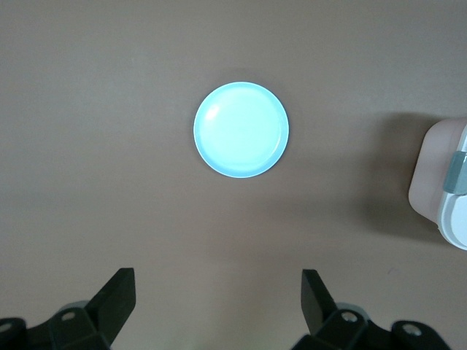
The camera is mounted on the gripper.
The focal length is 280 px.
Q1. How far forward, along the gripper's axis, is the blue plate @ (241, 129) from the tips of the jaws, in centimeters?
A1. Approximately 41.6cm

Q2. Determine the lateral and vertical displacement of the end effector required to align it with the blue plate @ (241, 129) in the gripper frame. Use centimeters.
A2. 2.0cm to the right, then 12.4cm up

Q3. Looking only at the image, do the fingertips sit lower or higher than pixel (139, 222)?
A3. Lower

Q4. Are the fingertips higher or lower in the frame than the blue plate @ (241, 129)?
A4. Lower

